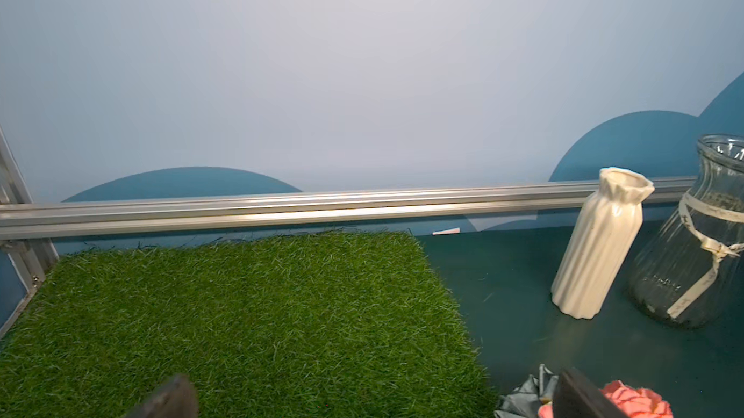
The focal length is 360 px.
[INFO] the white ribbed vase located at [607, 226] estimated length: 177 millimetres
